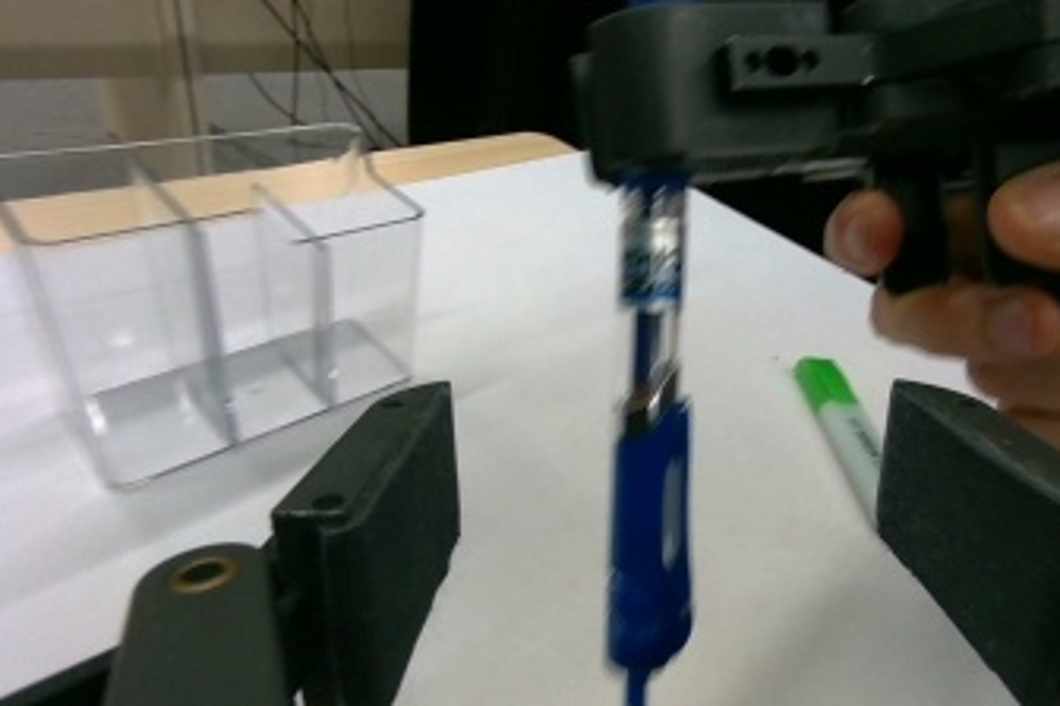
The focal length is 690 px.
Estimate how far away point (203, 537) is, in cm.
23.9
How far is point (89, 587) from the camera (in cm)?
21.7
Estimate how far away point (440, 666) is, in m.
0.22
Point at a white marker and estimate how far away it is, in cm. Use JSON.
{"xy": [824, 386], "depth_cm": 37.3}
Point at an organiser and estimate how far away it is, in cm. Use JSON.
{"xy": [219, 250], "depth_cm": 22.0}
